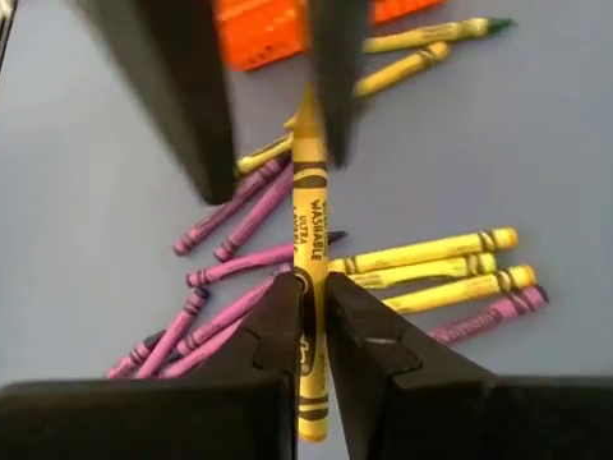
If I crop a thin strip at a time from the left side, which of the yellow-orange crayon at <308, 136> or the yellow crayon at <473, 288> stays in the picture longer?
A: the yellow-orange crayon
B: the yellow crayon
B
In a left-right flipped copy of this picture, which side would the pink crayon at <254, 183> be on relative to the yellow crayon at <473, 288>, left or right?
A: left
B: right
B
Raising the minimum range of a depth filter until one of the yellow crayon at <473, 288> or the yellow-orange crayon at <308, 136> is dropped, which goes first?
A: the yellow crayon
B: the yellow-orange crayon
B
Which of the yellow crayon at <473, 288> or the pink crayon at <254, 183> has the larger y coordinate if y increases downward in the image?
A: the yellow crayon
B: the pink crayon
A
